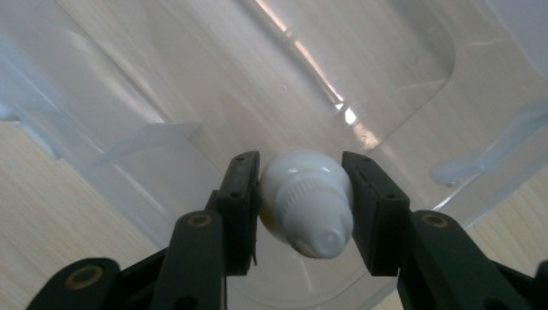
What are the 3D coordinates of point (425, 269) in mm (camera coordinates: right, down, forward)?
(32, 24, 58)

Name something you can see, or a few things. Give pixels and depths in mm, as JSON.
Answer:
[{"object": "ribbed cap", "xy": [308, 202], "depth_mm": 74}]

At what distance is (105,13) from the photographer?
178 millimetres

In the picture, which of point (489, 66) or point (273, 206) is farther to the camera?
point (489, 66)

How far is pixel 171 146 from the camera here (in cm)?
19.2

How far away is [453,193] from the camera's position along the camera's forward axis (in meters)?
0.201

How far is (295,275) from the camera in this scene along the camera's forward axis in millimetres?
208

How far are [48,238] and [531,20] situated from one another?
36.2 cm

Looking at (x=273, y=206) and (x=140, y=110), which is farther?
(x=140, y=110)

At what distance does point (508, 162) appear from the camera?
0.200m

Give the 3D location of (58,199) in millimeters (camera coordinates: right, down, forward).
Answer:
(-151, 32, 196)

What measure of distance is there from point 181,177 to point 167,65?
7.6 centimetres

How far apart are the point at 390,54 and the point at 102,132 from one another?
200mm

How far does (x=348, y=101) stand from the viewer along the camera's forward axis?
0.189m

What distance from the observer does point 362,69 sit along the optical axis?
186 mm

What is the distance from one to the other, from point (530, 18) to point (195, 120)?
0.229m

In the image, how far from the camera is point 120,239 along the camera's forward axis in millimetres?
202

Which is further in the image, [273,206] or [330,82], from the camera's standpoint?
[330,82]
